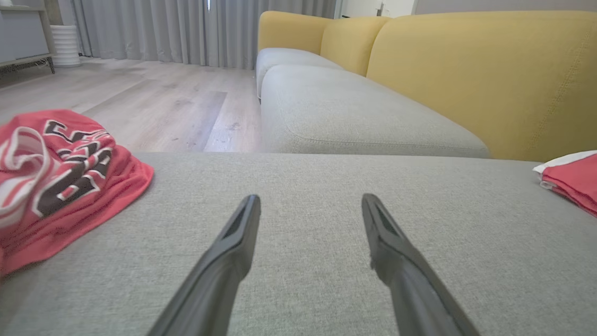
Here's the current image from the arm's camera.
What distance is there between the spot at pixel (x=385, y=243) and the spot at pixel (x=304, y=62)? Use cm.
169.9 cm
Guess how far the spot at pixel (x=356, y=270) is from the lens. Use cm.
18.0 cm
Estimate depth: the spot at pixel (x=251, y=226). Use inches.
3.5 in
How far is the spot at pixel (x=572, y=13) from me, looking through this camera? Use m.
0.559 m
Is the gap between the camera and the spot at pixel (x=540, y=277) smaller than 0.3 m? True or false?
true
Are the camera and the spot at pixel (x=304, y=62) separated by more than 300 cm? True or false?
false
